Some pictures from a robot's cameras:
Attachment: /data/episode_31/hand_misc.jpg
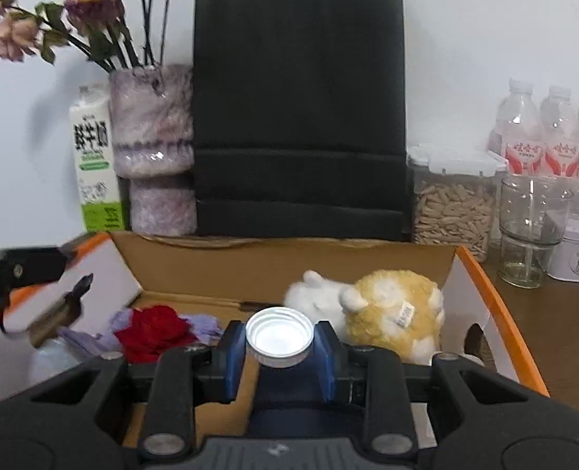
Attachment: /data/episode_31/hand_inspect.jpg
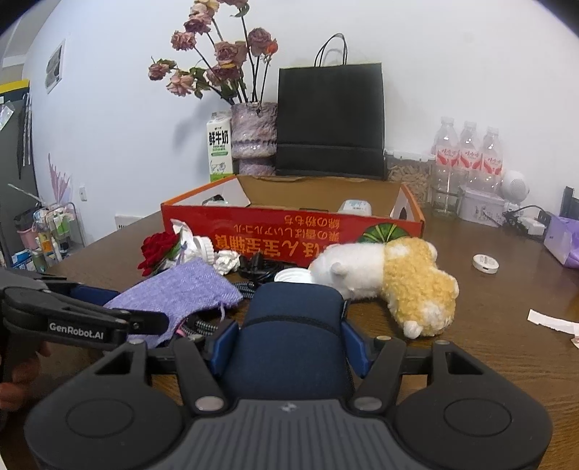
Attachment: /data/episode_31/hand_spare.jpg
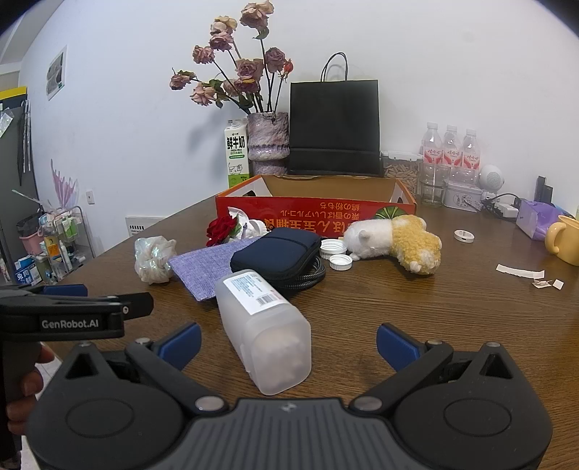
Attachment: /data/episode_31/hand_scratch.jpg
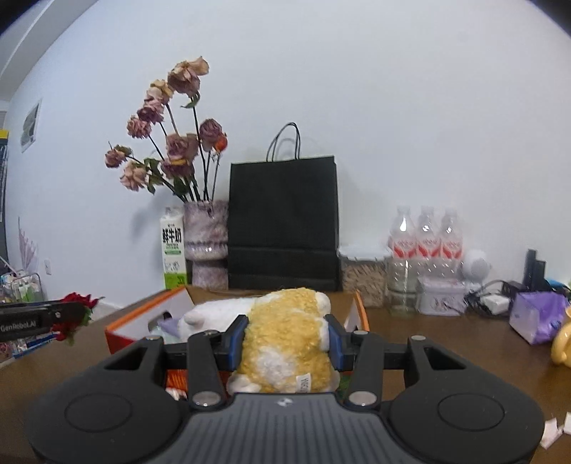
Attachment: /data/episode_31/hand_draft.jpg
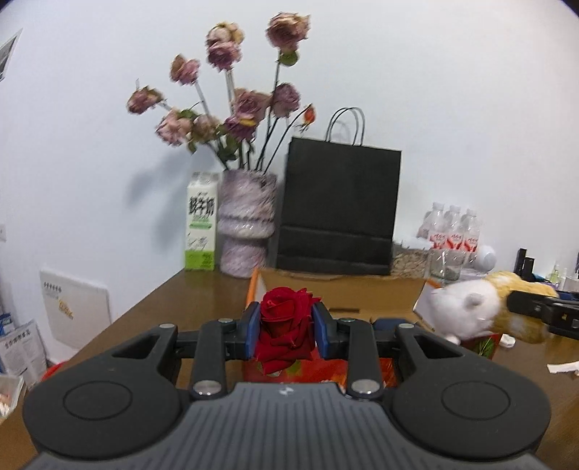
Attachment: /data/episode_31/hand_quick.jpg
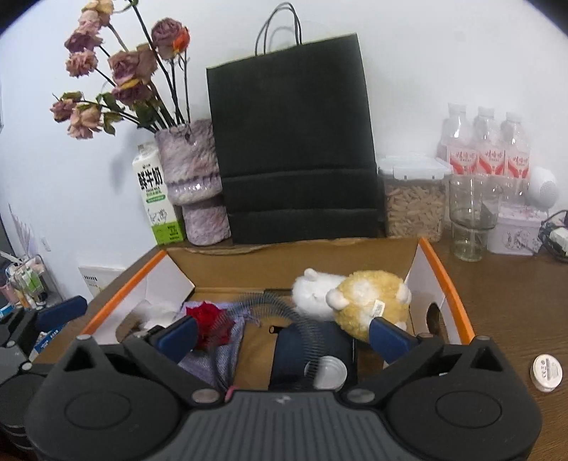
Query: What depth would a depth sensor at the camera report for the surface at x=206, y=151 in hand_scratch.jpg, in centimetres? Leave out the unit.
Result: 55.2
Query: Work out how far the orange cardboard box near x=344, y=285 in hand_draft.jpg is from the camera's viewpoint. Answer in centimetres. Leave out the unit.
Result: 47.4
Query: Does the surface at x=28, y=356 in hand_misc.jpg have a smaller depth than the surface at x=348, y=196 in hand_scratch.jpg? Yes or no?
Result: Yes.
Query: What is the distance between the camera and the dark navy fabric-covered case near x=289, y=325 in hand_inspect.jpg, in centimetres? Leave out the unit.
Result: 12.7
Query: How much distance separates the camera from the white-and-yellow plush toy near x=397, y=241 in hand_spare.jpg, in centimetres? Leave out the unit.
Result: 33.7
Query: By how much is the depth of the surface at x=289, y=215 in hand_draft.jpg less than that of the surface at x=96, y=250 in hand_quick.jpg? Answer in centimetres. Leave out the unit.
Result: 28.5
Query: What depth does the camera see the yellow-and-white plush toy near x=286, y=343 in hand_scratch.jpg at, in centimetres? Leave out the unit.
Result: 11.4
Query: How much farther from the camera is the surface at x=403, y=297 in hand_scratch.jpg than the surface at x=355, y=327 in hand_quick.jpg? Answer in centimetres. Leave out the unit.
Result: 34.0
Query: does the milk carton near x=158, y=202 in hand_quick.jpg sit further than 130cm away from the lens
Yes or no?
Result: No.
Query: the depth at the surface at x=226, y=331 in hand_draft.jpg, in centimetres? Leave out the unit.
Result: 9.9
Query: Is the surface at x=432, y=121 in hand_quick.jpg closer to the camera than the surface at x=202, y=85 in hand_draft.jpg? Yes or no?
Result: Yes.
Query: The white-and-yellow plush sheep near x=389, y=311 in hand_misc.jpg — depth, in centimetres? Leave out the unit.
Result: 20.1
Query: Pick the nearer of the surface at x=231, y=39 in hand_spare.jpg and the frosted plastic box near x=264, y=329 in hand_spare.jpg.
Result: frosted plastic box near x=264, y=329 in hand_spare.jpg
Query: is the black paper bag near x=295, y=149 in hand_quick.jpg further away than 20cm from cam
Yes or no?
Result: Yes.
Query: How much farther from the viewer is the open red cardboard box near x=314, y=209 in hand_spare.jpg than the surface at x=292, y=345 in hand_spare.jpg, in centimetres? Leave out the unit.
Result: 24.6
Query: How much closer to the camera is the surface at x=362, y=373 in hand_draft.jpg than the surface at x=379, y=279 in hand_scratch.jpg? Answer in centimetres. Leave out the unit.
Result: 48.9
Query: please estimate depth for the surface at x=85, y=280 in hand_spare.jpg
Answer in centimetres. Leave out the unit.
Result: 35.2
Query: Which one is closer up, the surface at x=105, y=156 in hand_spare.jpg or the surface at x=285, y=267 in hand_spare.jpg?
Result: surface at x=285, y=267 in hand_spare.jpg
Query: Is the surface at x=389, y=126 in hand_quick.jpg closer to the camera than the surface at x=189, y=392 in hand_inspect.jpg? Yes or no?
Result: No.
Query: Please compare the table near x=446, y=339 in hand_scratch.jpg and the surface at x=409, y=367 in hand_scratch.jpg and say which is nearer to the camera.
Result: surface at x=409, y=367 in hand_scratch.jpg
